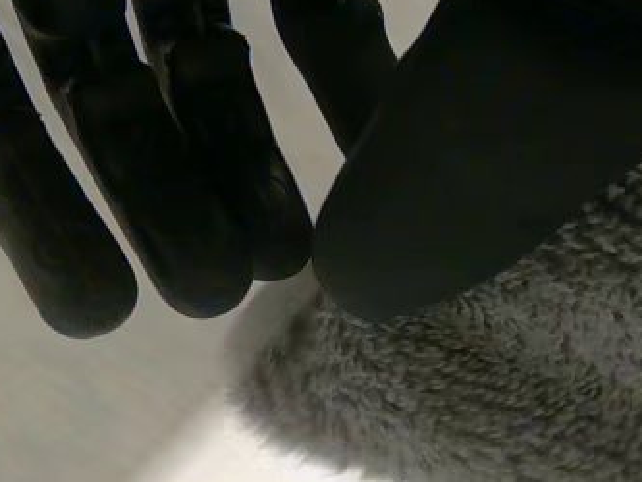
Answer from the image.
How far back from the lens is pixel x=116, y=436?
49.9 centimetres.
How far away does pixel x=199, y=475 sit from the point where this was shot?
50.3 centimetres.
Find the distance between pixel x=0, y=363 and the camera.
47.3 centimetres.
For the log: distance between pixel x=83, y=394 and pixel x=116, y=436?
3.7 centimetres.
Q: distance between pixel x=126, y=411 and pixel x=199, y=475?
6.7 centimetres.
